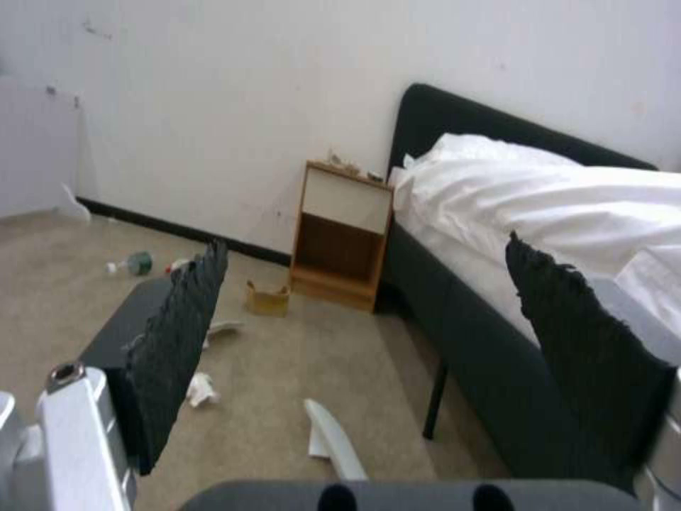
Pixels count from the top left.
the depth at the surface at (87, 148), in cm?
Its depth is about 167.4 cm.
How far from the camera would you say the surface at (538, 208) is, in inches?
Roughly 24.4 in.
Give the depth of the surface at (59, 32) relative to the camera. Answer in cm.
The camera is 159.8 cm from the surface at (59, 32).
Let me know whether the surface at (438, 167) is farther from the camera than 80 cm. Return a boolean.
True
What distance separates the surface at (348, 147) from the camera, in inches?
Maybe 69.5 in.
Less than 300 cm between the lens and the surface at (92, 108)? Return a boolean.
True
